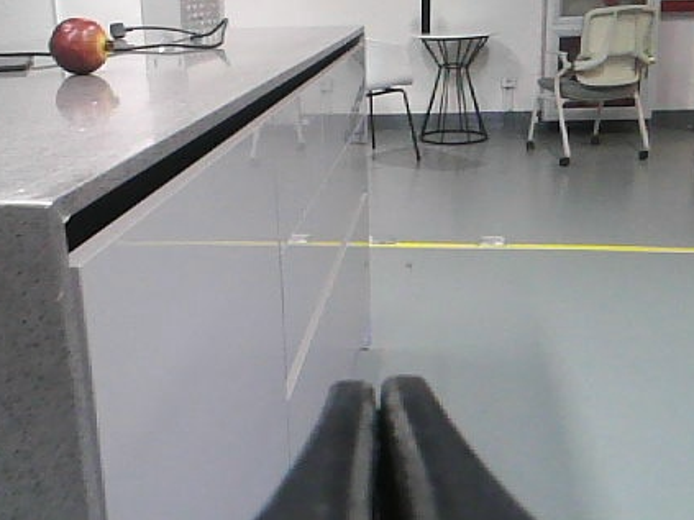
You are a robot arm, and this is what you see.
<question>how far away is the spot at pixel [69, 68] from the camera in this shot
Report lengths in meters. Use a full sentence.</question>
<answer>From the viewpoint of this photo, the spot at pixel [69, 68] is 1.184 meters away.</answer>
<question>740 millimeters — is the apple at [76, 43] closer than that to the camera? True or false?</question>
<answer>false</answer>
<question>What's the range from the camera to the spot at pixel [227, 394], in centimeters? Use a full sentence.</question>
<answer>From the lens, the spot at pixel [227, 394] is about 88.8 centimeters away.</answer>
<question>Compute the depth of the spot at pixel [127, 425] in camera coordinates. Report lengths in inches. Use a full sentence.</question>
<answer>The distance between the lens and the spot at pixel [127, 425] is 24.2 inches.</answer>
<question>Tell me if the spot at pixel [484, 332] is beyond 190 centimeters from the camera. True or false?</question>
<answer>true</answer>
